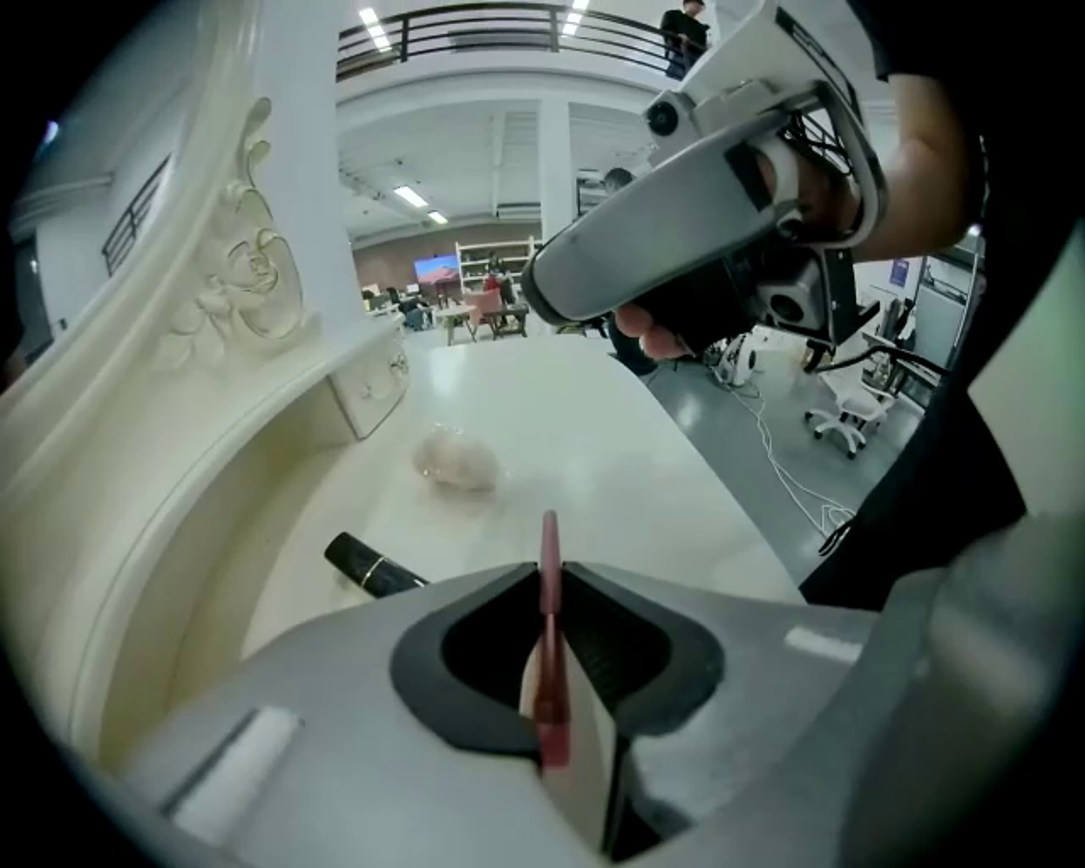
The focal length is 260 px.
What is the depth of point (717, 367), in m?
2.158
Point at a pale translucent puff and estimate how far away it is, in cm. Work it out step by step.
Pixel: (453, 453)
Edge pixels: (416, 446), (497, 476)
Size in pixels = √((497 - 416)² + (476 - 446)²) = 86 px
Actual size ≈ 5.5 cm
Distance = focal length · actual size / size in pixels = 260 · 5.5 / 86 = 16.6 cm
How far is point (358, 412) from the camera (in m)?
0.210
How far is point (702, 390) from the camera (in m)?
2.078
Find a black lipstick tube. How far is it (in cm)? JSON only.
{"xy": [375, 563], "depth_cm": 10.5}
